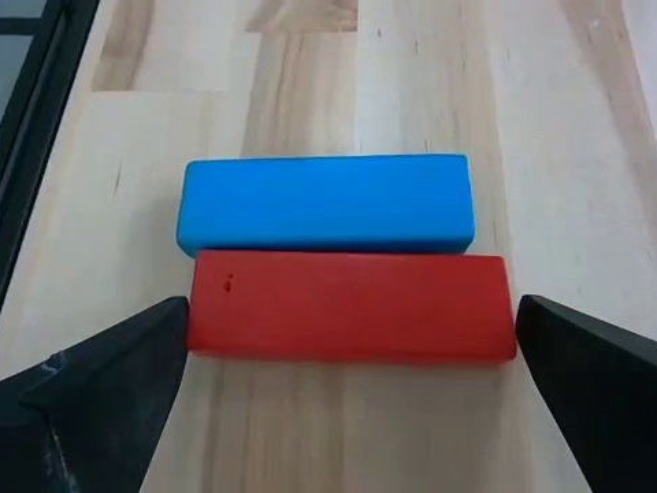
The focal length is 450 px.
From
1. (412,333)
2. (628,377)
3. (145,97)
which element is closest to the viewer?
(628,377)

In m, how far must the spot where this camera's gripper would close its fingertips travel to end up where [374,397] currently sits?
0.020

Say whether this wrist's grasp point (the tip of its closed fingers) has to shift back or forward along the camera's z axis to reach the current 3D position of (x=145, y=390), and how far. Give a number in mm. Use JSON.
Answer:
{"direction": "back", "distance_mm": 27}

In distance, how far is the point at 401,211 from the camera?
0.366ft

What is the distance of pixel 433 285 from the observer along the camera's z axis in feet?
0.351

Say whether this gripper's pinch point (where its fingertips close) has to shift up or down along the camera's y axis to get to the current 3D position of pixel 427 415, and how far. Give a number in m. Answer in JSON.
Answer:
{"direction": "down", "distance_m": 0.023}

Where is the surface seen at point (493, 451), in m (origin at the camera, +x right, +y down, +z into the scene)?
(0.039, 0.048, 0.105)

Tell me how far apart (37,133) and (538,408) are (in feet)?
0.551

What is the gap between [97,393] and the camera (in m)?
0.067

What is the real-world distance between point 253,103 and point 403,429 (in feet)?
0.348

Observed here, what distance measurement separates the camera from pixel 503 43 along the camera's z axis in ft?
0.486

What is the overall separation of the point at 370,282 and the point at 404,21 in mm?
100

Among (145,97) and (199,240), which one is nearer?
(199,240)

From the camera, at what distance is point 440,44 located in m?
0.149

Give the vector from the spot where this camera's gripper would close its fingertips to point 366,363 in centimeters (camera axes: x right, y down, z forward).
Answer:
(0.0, 1.2, 0.3)

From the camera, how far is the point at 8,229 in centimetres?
13.0

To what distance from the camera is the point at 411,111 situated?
0.140 m

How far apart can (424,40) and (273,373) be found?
0.387 ft

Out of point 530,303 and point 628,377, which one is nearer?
point 628,377

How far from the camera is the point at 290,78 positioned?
0.480 feet

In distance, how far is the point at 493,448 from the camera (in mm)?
105

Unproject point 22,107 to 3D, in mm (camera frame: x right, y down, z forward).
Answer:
(-102, -46, 146)

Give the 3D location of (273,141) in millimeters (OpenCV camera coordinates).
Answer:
(-17, -32, 138)

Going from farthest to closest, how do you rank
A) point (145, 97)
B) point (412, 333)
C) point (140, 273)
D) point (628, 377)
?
point (145, 97)
point (140, 273)
point (412, 333)
point (628, 377)

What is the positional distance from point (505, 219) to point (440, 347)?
45 millimetres

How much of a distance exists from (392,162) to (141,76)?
9.4cm

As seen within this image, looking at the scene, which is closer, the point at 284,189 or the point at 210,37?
the point at 284,189
